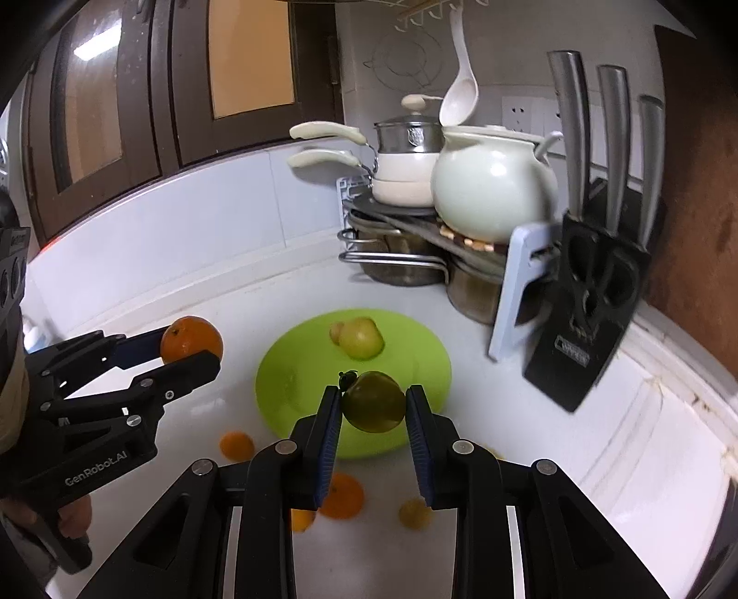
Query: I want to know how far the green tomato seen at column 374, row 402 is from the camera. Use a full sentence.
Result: The green tomato seen at column 374, row 402 has a depth from the camera of 11.1cm.
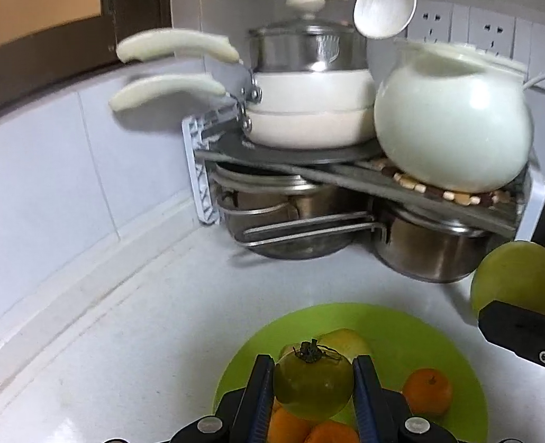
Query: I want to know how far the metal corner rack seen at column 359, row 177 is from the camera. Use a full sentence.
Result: The metal corner rack seen at column 359, row 177 has a depth from the camera of 29.6cm.
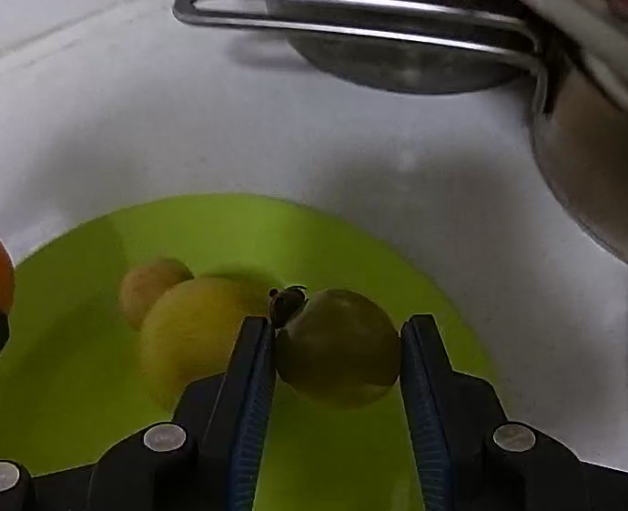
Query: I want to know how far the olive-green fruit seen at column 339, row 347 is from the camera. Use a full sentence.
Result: The olive-green fruit seen at column 339, row 347 has a depth from the camera of 11.5cm.
